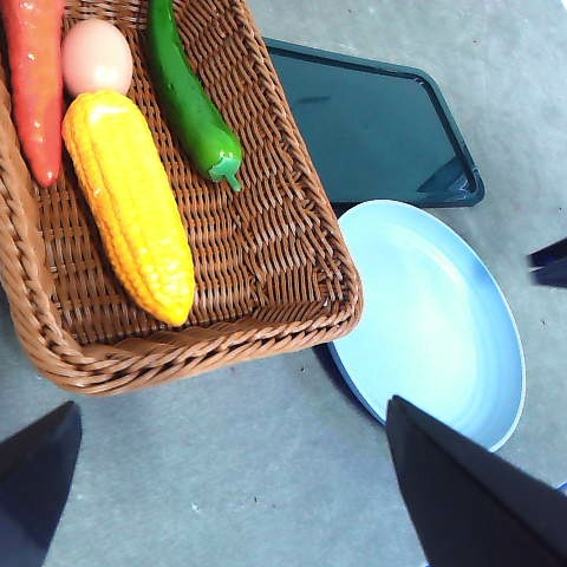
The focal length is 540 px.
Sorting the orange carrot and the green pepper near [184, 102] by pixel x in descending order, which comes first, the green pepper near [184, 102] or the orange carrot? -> the green pepper
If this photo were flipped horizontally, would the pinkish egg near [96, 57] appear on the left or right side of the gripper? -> right
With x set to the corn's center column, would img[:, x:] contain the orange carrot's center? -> no
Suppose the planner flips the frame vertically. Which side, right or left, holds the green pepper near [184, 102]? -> left
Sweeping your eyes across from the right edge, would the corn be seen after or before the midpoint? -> after
